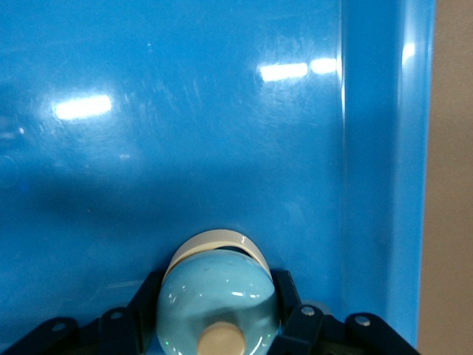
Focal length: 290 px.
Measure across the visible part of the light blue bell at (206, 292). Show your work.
Physical span ≈ 5.3 cm
Edges: (160, 292), (275, 292)
Apparent span = 275 - 160 = 115 px
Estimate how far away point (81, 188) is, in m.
0.146
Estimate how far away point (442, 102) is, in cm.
14.4
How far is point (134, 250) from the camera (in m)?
0.152
